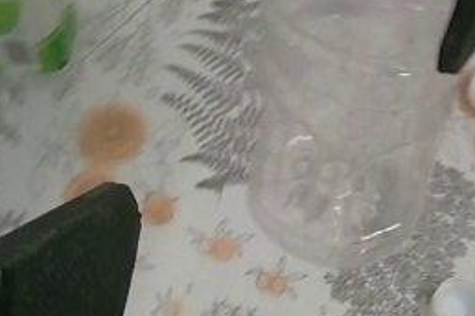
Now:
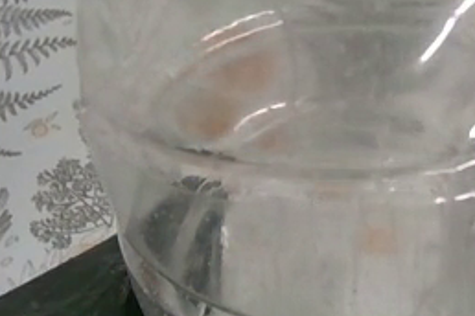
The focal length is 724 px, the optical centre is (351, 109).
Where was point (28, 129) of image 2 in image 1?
out of view
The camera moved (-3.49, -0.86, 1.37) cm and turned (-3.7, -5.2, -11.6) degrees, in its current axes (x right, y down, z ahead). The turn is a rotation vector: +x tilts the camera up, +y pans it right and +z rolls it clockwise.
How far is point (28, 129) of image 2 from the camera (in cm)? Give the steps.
Match in image 1: out of view, so can't triangulate
Depth by eye ≈ 39.0 cm
